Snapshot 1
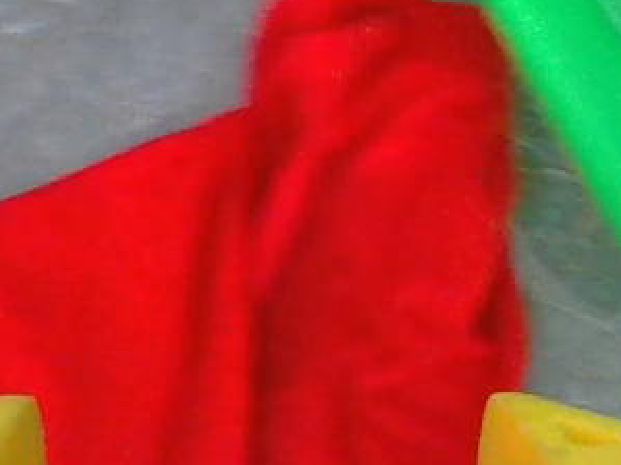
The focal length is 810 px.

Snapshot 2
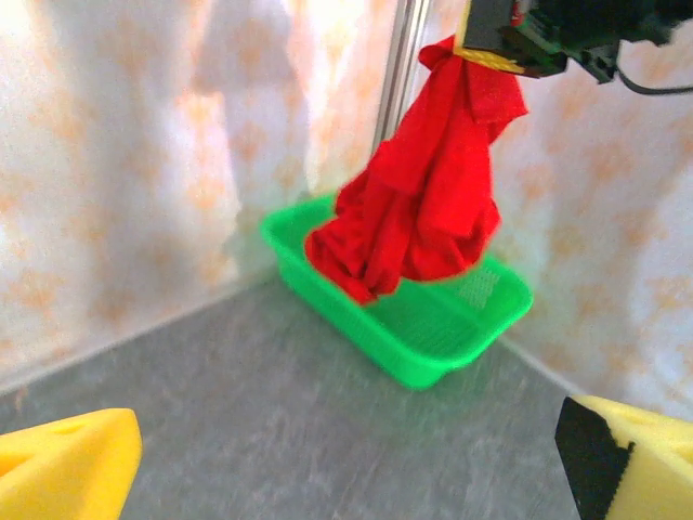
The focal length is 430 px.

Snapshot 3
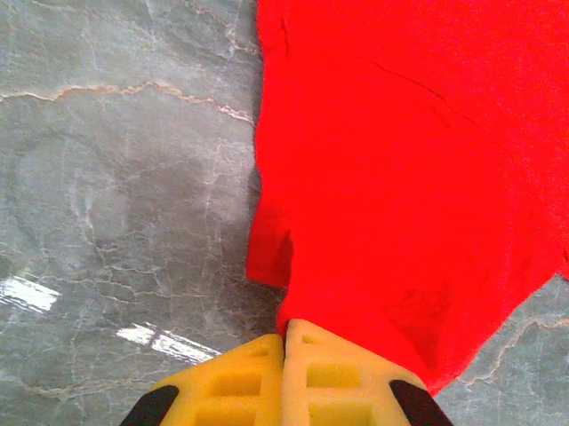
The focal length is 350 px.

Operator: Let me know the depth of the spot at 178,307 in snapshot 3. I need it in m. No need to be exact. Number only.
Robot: 0.14
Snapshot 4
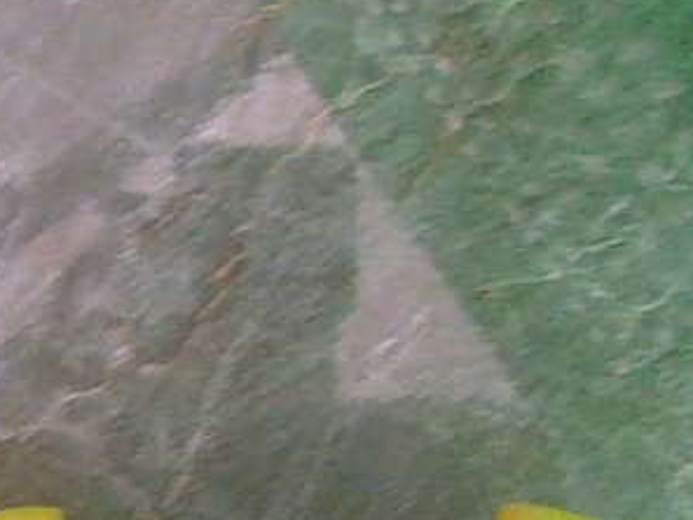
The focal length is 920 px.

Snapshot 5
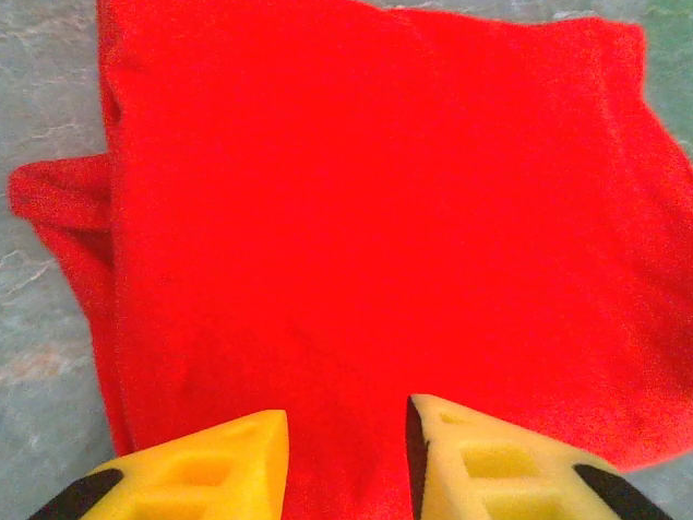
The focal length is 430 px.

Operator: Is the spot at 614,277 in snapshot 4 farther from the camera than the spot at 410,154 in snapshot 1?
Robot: no
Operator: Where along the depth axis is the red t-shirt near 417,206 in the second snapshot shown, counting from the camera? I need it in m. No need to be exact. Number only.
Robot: 0.41
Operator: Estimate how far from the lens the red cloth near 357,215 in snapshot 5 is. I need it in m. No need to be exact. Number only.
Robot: 0.18
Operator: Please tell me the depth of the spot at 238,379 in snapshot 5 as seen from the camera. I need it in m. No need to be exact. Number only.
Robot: 0.15
